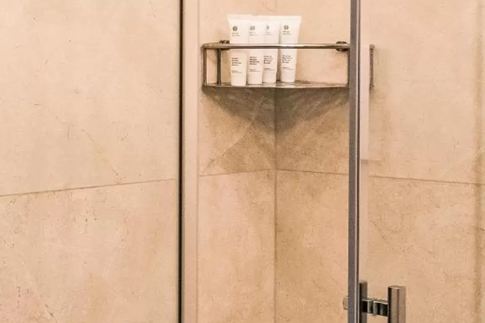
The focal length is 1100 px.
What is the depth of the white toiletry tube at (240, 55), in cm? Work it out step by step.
Endpoints: (239, 15), (239, 87)
True size ≈ 9.2 cm
Apparent size = 87 - 15 = 72 px
Depth = focal length * true size / apparent size = 1100 * 9.2 / 72 = 140.6 cm
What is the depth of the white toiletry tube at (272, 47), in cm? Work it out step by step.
Endpoints: (272, 16), (270, 87)
True size ≈ 9.1 cm
Apparent size = sqrt((272 - 270)^2 + (87 - 16)^2) = 71 px
Depth = focal length * true size / apparent size = 1100 * 9.1 / 71 = 141.0 cm
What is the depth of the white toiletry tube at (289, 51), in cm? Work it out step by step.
Endpoints: (290, 16), (287, 86)
True size ≈ 9.1 cm
Apparent size = sqrt((290 - 287)^2 + (86 - 16)^2) = 70 px
Depth = focal length * true size / apparent size = 1100 * 9.1 / 70 = 143.0 cm
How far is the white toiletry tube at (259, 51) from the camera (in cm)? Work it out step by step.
Endpoints: (258, 16), (254, 86)
True size ≈ 9.0 cm
Apparent size = sqrt((258 - 254)^2 + (86 - 16)^2) = 70 px
Depth = focal length * true size / apparent size = 1100 * 9.0 / 70 = 141.4 cm
